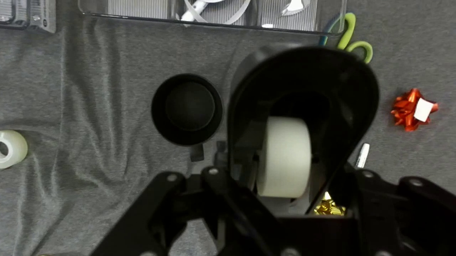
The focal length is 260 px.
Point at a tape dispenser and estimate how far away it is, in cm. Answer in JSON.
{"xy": [302, 89], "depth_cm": 10.4}
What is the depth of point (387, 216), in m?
0.09
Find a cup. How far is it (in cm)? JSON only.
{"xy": [188, 107], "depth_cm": 38.0}
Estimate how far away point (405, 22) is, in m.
0.41
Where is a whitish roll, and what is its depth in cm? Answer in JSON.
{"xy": [284, 158], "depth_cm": 11.8}
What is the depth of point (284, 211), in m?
0.14
